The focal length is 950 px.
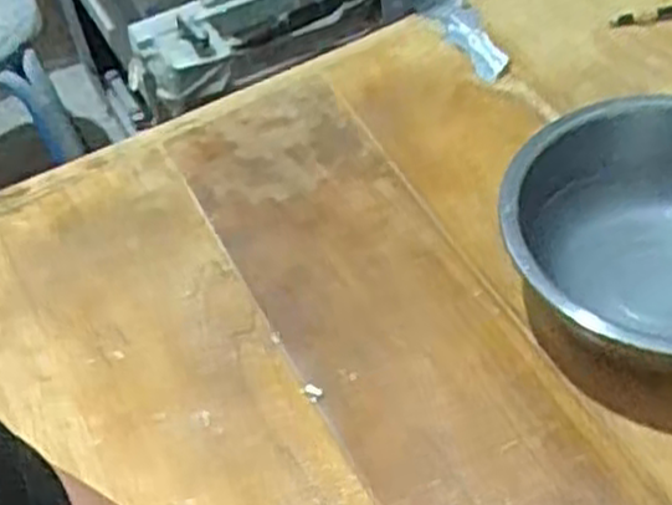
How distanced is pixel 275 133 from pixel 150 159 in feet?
0.332

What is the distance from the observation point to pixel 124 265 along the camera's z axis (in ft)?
2.281

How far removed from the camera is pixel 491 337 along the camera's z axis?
634mm

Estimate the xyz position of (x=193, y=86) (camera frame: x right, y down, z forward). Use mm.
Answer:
(-180, -209, 1196)

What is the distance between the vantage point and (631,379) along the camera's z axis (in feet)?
1.957

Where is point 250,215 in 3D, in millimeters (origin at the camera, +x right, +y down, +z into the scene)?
(-65, -28, 723)

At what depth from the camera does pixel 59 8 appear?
8.425 ft

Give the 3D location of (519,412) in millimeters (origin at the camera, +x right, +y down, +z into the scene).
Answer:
(115, 100, 595)

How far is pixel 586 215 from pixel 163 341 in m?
0.303

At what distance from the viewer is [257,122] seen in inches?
30.08

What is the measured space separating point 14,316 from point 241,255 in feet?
0.540

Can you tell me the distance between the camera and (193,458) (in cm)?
60.4

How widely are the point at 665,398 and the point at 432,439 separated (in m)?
0.145

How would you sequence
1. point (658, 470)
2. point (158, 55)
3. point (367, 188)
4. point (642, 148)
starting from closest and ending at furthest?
point (658, 470) < point (642, 148) < point (367, 188) < point (158, 55)

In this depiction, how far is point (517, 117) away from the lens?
0.767 meters

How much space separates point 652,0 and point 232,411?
0.499 meters

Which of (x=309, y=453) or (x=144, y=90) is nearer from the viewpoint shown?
(x=309, y=453)

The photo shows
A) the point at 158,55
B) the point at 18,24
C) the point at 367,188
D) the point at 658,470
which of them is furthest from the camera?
the point at 18,24

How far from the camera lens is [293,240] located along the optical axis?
0.708 meters

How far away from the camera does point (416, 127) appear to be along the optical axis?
0.760 meters

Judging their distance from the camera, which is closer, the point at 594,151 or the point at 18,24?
the point at 594,151

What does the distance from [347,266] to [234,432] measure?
0.150 m

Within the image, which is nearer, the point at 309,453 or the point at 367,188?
the point at 309,453
